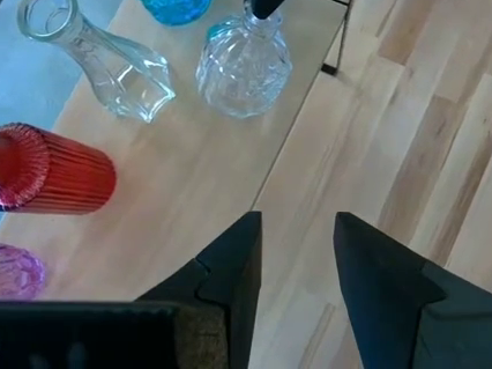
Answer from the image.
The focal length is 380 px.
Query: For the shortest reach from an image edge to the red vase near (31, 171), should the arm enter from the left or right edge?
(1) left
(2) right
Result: (1)
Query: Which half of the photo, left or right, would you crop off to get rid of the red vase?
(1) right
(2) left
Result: (2)
